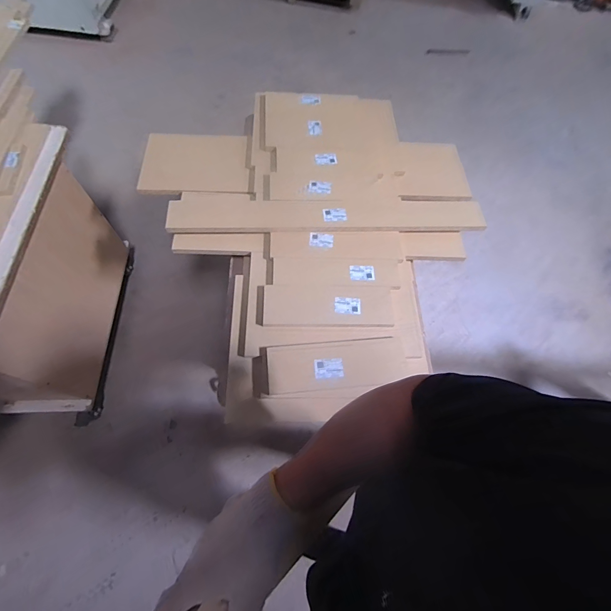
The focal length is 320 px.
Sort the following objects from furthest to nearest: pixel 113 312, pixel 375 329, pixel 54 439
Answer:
1. pixel 113 312
2. pixel 54 439
3. pixel 375 329

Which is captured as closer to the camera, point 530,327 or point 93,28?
point 530,327

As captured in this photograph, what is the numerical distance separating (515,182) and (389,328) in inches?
62.53

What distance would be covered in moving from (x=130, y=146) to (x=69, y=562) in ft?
6.280

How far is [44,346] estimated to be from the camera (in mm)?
893

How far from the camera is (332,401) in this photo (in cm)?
65.1

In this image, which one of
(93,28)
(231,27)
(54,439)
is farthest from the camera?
(231,27)

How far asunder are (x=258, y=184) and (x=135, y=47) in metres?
1.759

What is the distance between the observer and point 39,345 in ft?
2.868

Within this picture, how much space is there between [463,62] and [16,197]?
233.1 cm

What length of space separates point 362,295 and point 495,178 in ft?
5.066

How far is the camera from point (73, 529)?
41.01 inches

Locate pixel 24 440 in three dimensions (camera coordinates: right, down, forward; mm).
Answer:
(-953, 458, 1090)

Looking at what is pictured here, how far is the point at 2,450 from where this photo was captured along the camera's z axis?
1078 millimetres

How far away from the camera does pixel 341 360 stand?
2.216 ft

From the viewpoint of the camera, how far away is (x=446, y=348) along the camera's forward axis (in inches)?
54.52

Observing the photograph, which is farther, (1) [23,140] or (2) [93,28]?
(2) [93,28]

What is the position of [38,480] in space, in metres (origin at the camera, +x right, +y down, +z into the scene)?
(-0.892, 0.586, 1.074)

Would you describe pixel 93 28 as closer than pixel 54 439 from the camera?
No

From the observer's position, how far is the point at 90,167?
1.673 metres

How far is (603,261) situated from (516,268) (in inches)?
17.54

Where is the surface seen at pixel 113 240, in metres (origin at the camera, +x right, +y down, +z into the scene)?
(-0.744, -0.251, 1.243)

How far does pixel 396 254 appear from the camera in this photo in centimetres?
80.1
